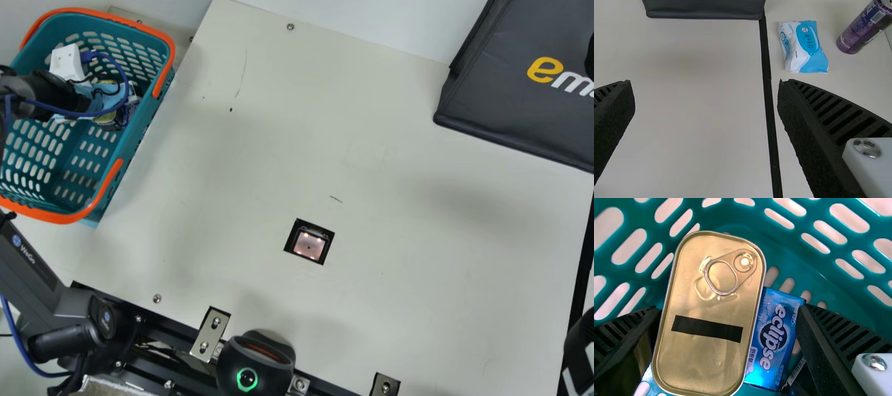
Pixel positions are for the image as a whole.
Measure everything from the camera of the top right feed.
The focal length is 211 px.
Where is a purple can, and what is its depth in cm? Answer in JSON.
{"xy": [865, 22], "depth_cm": 41.6}
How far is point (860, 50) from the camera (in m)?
0.492
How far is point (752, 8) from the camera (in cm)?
51.7
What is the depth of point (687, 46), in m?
0.506
